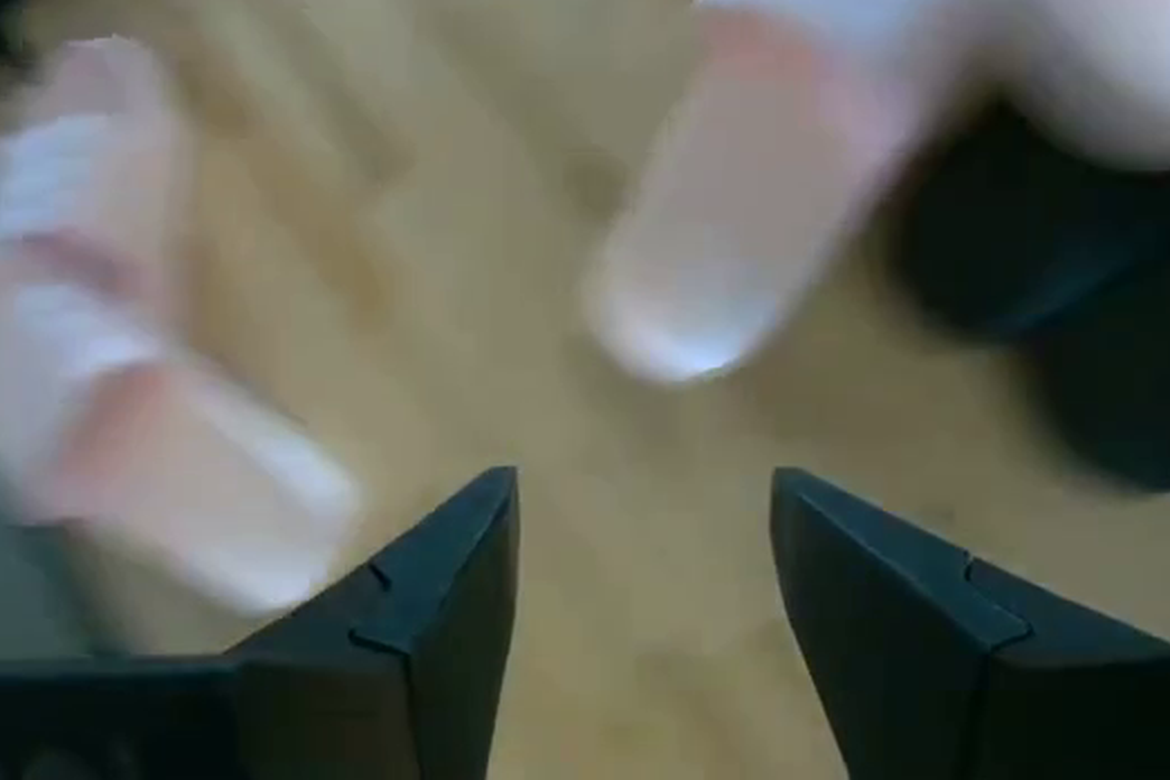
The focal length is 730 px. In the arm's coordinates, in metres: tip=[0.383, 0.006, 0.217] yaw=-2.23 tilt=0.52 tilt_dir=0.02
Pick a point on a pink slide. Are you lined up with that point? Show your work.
Pink slide: at (126, 444)
Spot straight below the gripper: (796, 440)
Error right in the picture ≈ -0.311 m
Error up in the picture ≈ -0.004 m
Picture right, in the arm's axes = (cos(yaw), sin(yaw)) = (cos(-2.23), sin(-2.23)) = (-0.612, -0.790)
Picture up, in the arm's axes = (-sin(yaw), cos(yaw)) = (0.790, -0.612)
Move = error right * picture right + error up * picture up = -0.311 * (-0.612, -0.790) + (-0.004) * (0.790, -0.612) = (0.187, 0.248) m
Target = tip + move = (0.383, 0.006) + (0.187, 0.248) = (0.570, 0.254) m
Distance to move = sqrt(0.187^2 + 0.248^2) = 0.311 m
Lined up (within 0.02 m)? 0.311 >= 0.02, so no
